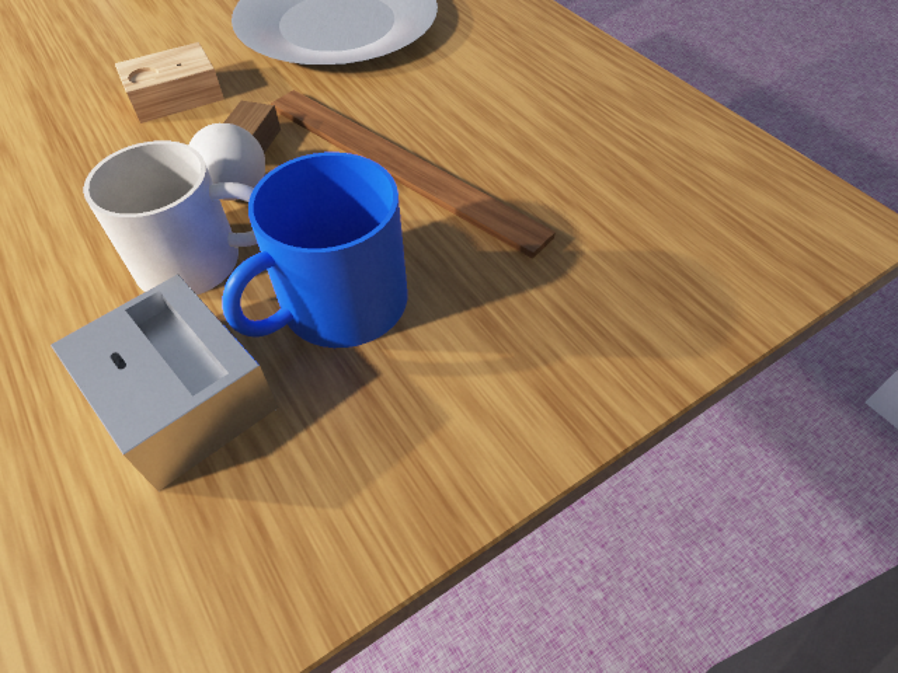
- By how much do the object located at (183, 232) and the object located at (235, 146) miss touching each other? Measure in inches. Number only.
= 0.5
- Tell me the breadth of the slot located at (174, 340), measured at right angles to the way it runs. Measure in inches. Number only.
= 0.9
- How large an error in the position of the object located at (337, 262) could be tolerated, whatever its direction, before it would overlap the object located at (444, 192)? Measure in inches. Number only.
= 2.7
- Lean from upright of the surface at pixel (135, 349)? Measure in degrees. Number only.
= 90
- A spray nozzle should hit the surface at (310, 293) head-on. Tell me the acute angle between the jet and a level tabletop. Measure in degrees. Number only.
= 0
